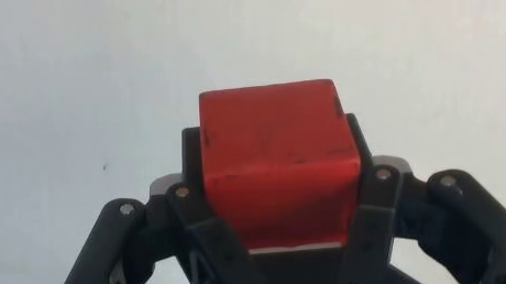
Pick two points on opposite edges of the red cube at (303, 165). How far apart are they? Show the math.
Physical span ~ 4.1 cm
Edge pixels: (203, 173), (361, 161)
Apparent span = sqrt((361 - 203)**2 + (173 - 161)**2) = 158 px
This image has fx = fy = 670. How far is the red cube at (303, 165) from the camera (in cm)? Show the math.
Depth = focal length * physical span / apparent span = 670 * 4.1 / 158 = 17.4 cm
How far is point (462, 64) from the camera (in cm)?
56.8
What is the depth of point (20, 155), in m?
0.63
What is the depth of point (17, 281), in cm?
77.7
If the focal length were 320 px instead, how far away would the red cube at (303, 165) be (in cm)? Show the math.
Depth = focal length * physical span / apparent span = 320 * 4.1 / 158 = 8.3 cm
